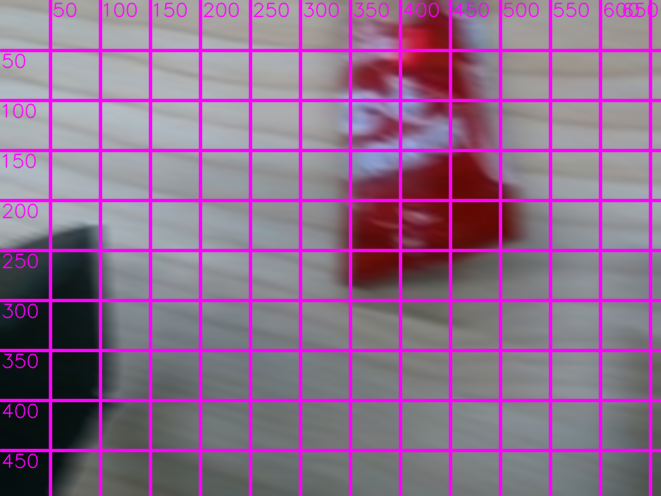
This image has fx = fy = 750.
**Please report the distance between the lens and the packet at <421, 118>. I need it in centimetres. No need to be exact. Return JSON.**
{"value_cm": 11}

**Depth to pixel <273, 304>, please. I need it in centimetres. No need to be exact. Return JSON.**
{"value_cm": 11}

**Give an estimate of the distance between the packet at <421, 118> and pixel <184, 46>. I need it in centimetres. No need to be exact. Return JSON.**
{"value_cm": 5}

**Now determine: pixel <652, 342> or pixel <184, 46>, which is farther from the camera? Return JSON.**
{"value": "pixel <184, 46>"}

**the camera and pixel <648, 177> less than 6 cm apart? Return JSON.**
{"value": false}

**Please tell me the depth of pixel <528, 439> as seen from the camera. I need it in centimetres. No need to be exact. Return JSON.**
{"value_cm": 10}

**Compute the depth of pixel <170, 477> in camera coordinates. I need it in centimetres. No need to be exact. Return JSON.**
{"value_cm": 10}

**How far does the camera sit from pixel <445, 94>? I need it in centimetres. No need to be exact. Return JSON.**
{"value_cm": 11}

